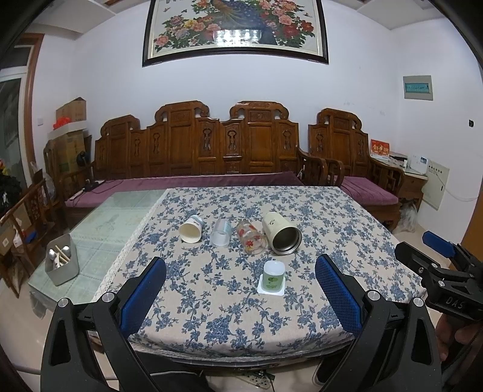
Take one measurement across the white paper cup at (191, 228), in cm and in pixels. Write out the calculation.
Physical size: about 7.0 cm
Edge pixels: (179, 226), (202, 230)
Apparent size = sqrt((202 - 179)^2 + (230 - 226)^2) = 23 px
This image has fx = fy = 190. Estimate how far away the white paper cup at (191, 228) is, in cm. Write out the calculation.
Depth = focal length * physical size / apparent size = 190 * 7.0 / 23 = 57.8 cm
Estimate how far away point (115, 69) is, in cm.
122.4
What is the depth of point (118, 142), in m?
1.51
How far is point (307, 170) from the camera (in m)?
1.33
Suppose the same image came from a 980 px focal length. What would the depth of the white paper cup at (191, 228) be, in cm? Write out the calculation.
Depth = focal length * physical size / apparent size = 980 * 7.0 / 23 = 298.3 cm
